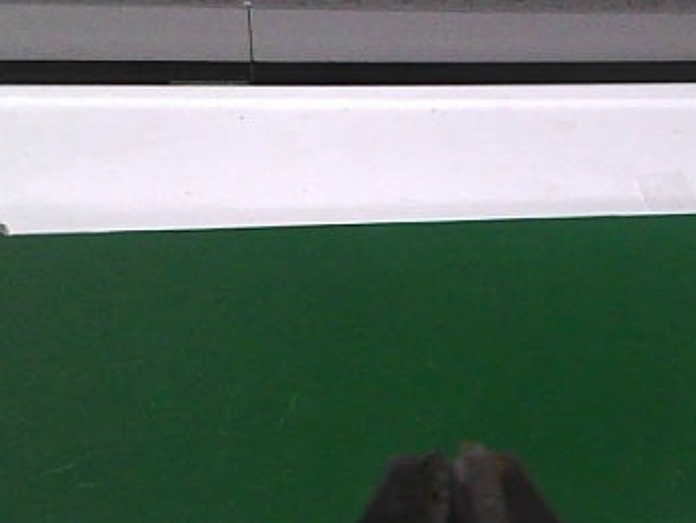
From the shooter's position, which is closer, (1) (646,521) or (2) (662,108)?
(1) (646,521)

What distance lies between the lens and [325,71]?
57.9 centimetres

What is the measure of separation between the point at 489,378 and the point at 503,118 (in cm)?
23.5

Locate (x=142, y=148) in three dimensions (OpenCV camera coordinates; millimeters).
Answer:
(-107, -59, 539)

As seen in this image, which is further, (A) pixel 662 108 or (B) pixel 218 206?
(A) pixel 662 108

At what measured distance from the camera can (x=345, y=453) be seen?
1.154 ft

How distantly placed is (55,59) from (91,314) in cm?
23.0

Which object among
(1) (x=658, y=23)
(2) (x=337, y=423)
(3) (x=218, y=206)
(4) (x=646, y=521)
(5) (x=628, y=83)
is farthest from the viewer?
(5) (x=628, y=83)

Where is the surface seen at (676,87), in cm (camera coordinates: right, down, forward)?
(20.0, -10.6, 59.0)

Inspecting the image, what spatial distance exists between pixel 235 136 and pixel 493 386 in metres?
0.24

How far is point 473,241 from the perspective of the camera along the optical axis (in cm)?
41.5

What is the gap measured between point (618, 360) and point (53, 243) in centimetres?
22.8

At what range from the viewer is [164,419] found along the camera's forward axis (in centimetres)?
35.9

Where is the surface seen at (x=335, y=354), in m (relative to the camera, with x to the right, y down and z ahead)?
(-0.005, 0.035, 0.378)

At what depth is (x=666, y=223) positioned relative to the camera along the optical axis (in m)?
0.42

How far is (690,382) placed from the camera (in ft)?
1.22

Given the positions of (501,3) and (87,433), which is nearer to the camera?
(87,433)

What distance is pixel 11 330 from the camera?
38.2 cm

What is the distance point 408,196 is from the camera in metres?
0.52

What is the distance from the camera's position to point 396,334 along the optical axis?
1.262ft

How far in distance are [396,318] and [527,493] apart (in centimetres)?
28.7

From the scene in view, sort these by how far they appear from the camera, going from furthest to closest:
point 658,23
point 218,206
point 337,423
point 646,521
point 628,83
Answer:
point 628,83 > point 658,23 > point 218,206 > point 337,423 > point 646,521

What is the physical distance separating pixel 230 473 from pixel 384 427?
56mm
